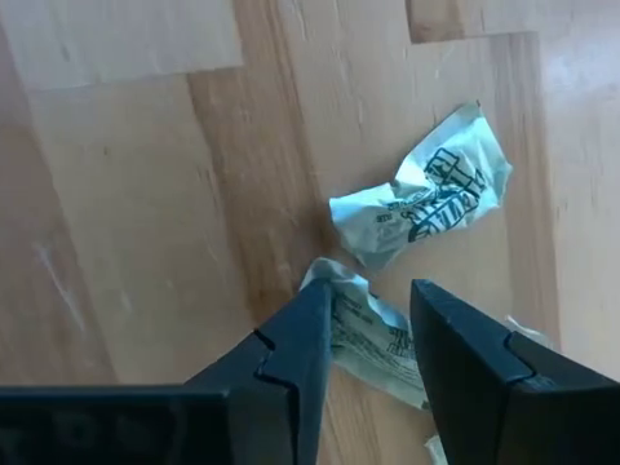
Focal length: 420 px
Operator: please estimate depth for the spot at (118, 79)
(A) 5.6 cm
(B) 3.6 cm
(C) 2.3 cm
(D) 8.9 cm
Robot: D
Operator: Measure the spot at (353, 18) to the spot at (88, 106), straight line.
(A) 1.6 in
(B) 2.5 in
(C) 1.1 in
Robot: B
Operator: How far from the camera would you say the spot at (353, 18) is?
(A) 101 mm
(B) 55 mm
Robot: A
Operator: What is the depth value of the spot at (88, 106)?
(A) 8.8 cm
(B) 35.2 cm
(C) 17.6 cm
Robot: A
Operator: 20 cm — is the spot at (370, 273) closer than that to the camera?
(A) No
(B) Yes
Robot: B
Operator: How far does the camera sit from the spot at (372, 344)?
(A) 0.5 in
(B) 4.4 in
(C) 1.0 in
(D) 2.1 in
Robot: B
